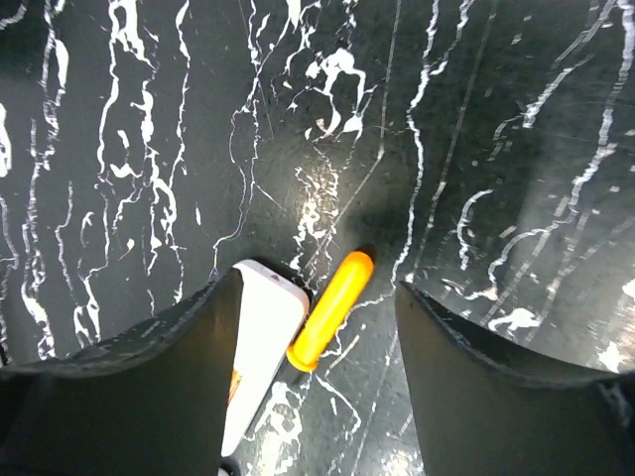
**Is it the surface at (152, 363) or the surface at (203, 166) that's farther from the camera?**
the surface at (203, 166)

**Tell me the distance between the surface at (82, 343) and the surface at (145, 358). (Unit: inches) Roughly is fine. Spell it out.**
eleven inches

**What distance separates the surface at (293, 416) from the camera, in inches? Roughly is fine. Spell it out.**
ten inches

**The surface at (145, 358) and the surface at (314, 188): which one is nearer to the camera?**
the surface at (145, 358)

**Distance of the surface at (82, 343) from the lens, in inches? Roughly is fine. Spell it out.**
twelve inches

**Checking: how far is the surface at (262, 25) from my camera right now, in inches? Roughly is fine. Spell it out.**
eight inches

